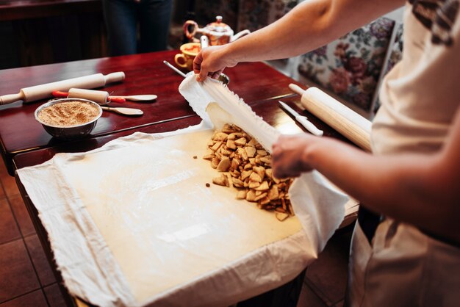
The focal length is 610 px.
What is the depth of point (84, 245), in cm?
143.2
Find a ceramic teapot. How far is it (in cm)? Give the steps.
Position in the image: (213, 31)
Opposite edges: (184, 29), (250, 32)
Apparent size = sqrt((250 - 184)^2 + (32 - 29)^2) = 66 px
Physical size: about 24.1 cm
Depth = focal length * physical size / apparent size = 610 * 24.1 / 66 = 222.7 cm
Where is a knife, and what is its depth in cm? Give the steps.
Position in the image: (302, 120)
Opposite edges: (278, 100), (321, 135)
Apparent size = sqrt((321 - 278)^2 + (135 - 100)^2) = 55 px
Physical size: about 17.0 cm
Depth = focal length * physical size / apparent size = 610 * 17.0 / 55 = 188.5 cm
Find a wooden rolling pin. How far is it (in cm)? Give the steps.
Position in the image: (336, 115)
Opposite edges: (290, 84), (369, 139)
Apparent size = sqrt((369 - 290)^2 + (139 - 84)^2) = 96 px
Physical size: about 29.8 cm
Depth = focal length * physical size / apparent size = 610 * 29.8 / 96 = 189.4 cm
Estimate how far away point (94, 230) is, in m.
1.458
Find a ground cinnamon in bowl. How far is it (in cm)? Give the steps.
Position in the image: (68, 117)
Opposite edges: (35, 118), (100, 116)
Apparent size = sqrt((100 - 35)^2 + (118 - 116)^2) = 65 px
Physical size: about 18.3 cm
Depth = focal length * physical size / apparent size = 610 * 18.3 / 65 = 171.7 cm
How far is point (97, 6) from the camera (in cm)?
306.1
